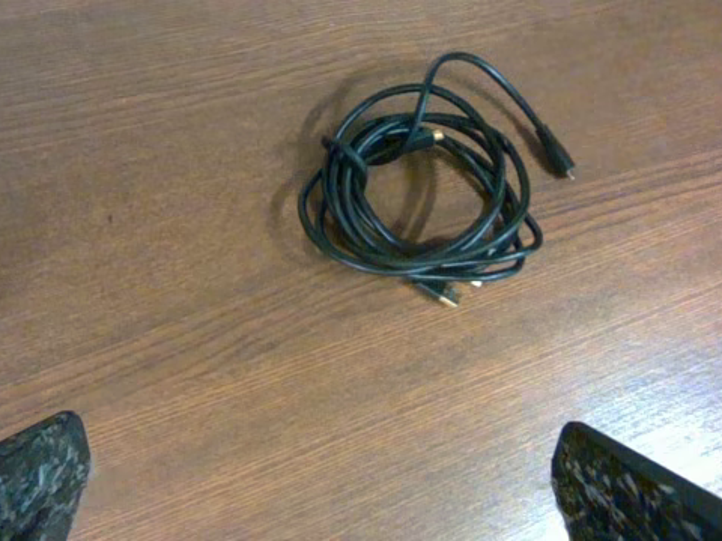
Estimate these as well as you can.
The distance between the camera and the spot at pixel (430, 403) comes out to 306mm.
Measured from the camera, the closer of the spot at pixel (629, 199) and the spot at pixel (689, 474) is the spot at pixel (689, 474).
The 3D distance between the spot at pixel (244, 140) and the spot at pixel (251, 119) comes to 18mm.
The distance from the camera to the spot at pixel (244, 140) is 332mm.
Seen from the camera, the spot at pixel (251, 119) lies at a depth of 338mm.
